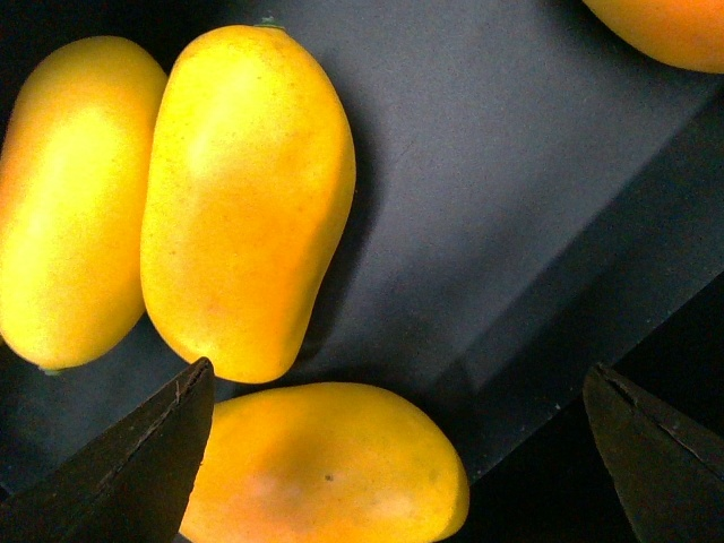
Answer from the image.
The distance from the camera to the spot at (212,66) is 0.113 metres.
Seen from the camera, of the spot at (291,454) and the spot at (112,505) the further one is the spot at (291,454).
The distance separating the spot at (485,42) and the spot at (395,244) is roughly 0.075 metres.
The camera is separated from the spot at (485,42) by 0.150 metres.
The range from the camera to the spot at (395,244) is 0.169 metres.
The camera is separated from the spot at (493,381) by 0.172 metres.
